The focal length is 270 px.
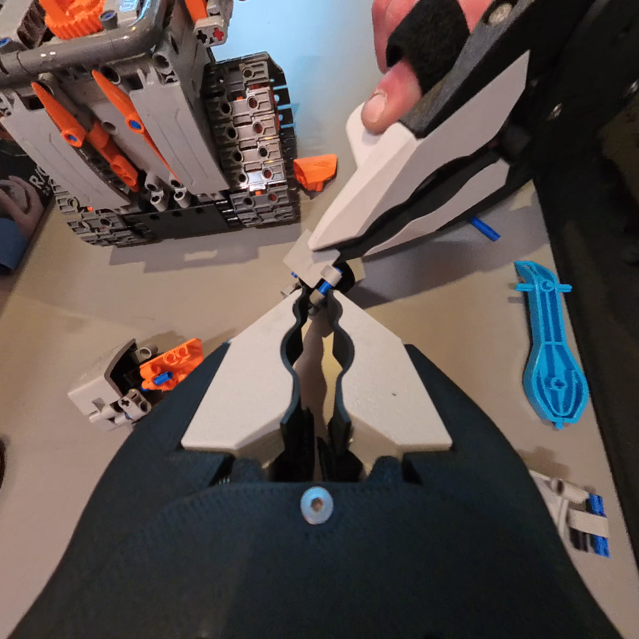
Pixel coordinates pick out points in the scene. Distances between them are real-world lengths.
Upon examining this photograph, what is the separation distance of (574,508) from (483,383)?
6.6cm

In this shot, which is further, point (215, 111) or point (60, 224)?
point (60, 224)

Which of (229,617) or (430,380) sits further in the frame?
(430,380)

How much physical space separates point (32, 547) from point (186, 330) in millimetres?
144

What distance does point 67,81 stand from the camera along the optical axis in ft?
0.399

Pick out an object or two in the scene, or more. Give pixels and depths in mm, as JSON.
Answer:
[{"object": "grey-orange sub-assembly", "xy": [134, 380], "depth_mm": 149}, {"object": "beige table", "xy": [173, 294], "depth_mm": 198}, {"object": "small grey assembly", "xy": [309, 263], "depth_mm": 148}]

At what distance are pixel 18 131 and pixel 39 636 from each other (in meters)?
0.190

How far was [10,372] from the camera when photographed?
19.1 cm

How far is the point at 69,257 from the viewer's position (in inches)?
8.69

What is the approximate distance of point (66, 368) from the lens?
18.7 cm

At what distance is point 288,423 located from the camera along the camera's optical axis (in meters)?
0.070

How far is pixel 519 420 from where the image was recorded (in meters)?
0.145

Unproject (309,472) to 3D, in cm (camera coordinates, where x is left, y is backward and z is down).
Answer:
(0.5, -14.8, 8.5)

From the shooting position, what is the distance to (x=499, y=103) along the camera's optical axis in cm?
9.9

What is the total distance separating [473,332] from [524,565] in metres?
0.139

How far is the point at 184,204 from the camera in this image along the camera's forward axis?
0.173 metres

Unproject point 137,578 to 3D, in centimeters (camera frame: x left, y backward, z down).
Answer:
(2.8, -4.1, 4.0)

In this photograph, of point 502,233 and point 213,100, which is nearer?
point 213,100
